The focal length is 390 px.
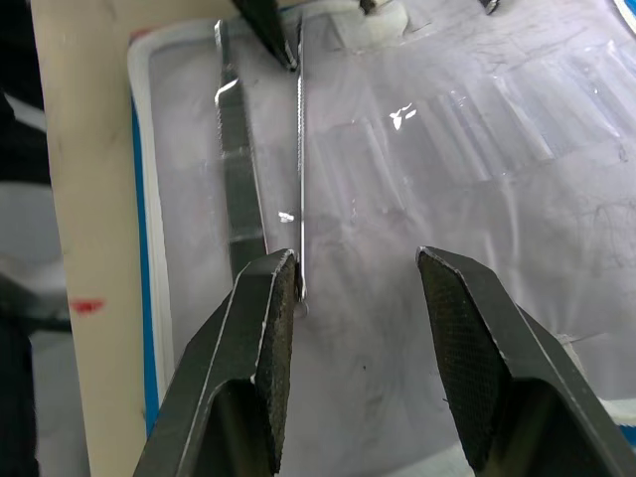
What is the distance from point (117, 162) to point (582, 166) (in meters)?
0.134

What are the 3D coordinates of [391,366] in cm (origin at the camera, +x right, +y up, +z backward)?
(1.6, -3.0, -8.7)

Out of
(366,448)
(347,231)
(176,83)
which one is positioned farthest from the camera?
(176,83)

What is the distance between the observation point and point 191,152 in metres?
0.112

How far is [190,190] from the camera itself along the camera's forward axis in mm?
107

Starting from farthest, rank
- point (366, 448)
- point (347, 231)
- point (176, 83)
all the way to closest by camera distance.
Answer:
point (176, 83)
point (347, 231)
point (366, 448)

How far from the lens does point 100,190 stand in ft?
0.376

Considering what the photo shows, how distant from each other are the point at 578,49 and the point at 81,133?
16.1cm

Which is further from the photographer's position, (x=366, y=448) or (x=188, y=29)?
(x=188, y=29)

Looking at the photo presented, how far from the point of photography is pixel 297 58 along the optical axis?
0.415 ft

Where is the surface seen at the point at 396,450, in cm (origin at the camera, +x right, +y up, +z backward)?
(1.6, -4.5, -8.0)

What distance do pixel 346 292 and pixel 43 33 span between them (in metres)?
0.154

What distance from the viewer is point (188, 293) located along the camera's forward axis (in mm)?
97

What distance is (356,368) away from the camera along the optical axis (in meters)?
0.087

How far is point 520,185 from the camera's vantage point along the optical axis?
0.103 m

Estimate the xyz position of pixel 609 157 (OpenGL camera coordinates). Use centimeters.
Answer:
(8.0, 2.1, -10.5)

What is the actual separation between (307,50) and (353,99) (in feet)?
0.086

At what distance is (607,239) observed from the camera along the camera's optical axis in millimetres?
95

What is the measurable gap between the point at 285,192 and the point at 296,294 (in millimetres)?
29

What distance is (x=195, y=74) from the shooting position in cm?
12.5

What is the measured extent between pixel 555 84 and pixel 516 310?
0.086 m

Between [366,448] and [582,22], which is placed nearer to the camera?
[366,448]

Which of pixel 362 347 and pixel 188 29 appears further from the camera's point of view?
pixel 188 29
